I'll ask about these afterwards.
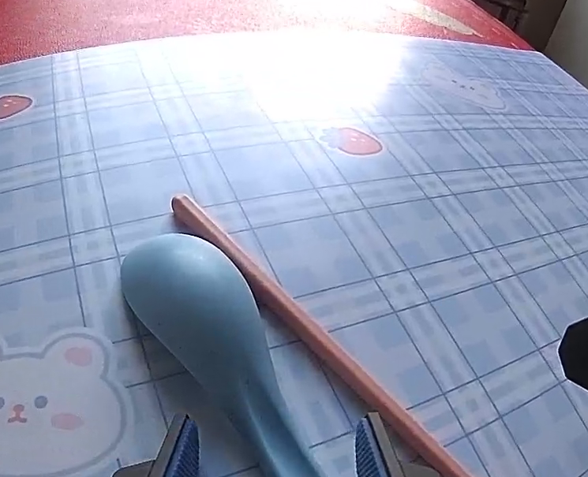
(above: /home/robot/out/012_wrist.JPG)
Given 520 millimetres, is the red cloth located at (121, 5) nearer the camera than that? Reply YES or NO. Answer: YES.
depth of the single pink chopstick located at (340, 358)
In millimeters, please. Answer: Around 144 millimetres.
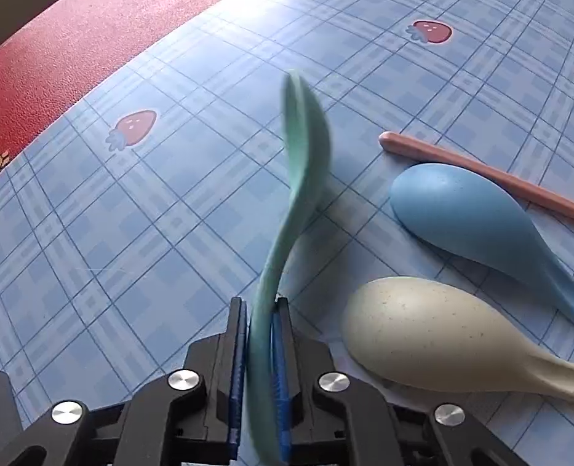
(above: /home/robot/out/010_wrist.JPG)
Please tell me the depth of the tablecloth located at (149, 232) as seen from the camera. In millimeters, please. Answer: Around 153 millimetres.
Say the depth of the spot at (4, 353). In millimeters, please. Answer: Around 133 millimetres.
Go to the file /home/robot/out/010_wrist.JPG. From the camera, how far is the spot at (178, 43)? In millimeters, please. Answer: Around 210 millimetres.
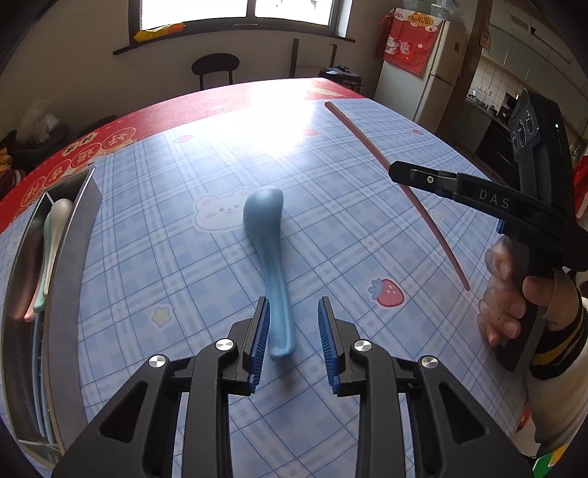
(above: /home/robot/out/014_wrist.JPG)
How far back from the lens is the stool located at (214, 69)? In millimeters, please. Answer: Around 830 millimetres.
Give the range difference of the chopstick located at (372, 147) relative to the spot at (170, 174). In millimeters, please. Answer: Around -37 millimetres.
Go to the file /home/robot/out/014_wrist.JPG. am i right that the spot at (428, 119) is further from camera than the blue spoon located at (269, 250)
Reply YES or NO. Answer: YES.
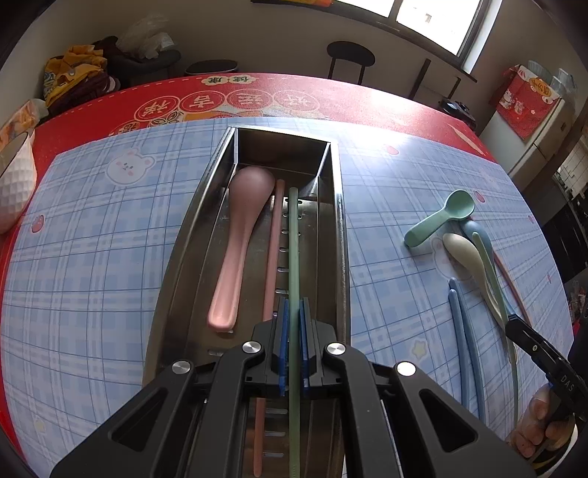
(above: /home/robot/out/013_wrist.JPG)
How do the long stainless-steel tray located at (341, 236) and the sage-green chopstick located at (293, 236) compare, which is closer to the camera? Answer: The long stainless-steel tray.
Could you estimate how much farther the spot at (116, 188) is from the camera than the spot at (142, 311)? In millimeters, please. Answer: Around 46 millimetres.
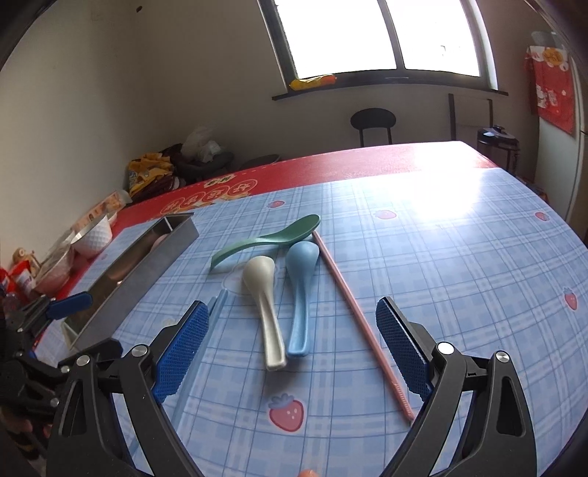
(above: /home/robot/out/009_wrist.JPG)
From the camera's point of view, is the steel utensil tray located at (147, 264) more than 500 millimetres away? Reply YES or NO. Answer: NO.
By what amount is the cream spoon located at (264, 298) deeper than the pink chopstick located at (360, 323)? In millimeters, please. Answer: Around 38 millimetres.
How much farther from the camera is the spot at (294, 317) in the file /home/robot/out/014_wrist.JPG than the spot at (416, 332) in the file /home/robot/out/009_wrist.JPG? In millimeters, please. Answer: 66 millimetres.
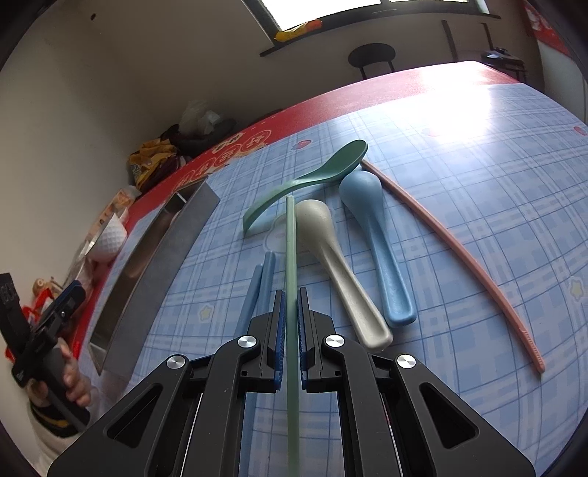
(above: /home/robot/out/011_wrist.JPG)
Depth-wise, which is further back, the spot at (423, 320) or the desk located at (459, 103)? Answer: The desk located at (459, 103).
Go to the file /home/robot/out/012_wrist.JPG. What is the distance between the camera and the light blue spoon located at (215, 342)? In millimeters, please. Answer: Around 127 millimetres.
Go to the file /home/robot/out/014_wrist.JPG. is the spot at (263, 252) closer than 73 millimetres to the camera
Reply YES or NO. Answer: NO.
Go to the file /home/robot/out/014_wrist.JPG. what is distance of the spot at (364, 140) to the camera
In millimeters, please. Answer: Around 184 millimetres.
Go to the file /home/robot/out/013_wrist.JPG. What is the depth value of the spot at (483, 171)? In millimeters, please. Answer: Around 346 millimetres.
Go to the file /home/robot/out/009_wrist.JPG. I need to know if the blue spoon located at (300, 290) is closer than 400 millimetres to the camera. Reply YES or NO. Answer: YES.
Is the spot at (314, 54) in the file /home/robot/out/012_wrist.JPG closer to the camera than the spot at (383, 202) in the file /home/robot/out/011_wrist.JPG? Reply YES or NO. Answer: NO.
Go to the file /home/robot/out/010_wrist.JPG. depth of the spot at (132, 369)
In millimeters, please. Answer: Around 128 millimetres.
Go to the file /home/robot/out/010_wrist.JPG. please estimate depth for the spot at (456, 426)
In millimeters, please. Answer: Around 66 millimetres.
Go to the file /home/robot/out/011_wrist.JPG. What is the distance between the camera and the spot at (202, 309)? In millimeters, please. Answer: Around 187 millimetres.
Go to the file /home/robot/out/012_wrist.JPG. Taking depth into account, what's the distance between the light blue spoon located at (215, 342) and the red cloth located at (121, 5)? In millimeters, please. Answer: Around 310 millimetres.
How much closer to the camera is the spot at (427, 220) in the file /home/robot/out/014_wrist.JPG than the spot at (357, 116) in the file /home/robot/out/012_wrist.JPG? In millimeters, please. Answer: 93 millimetres.
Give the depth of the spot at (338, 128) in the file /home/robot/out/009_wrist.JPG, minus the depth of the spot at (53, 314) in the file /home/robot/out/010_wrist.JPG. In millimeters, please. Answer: 984 millimetres.
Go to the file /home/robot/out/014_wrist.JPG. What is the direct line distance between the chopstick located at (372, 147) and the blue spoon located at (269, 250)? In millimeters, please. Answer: Around 128 millimetres.
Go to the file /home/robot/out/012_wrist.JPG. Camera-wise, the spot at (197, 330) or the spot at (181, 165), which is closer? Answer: The spot at (197, 330).
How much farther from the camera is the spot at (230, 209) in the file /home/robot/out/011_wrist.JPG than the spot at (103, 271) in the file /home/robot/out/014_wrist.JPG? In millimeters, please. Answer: 135 millimetres.
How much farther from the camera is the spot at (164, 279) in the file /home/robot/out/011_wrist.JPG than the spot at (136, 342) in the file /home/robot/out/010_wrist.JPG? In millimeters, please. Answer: 96 millimetres.
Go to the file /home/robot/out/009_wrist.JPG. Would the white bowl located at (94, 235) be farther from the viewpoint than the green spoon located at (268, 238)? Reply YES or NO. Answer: YES.
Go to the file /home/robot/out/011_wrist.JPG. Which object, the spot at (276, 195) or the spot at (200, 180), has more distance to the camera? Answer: The spot at (200, 180).
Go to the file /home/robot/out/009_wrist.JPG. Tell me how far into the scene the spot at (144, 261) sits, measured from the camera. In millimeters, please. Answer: Around 264 millimetres.
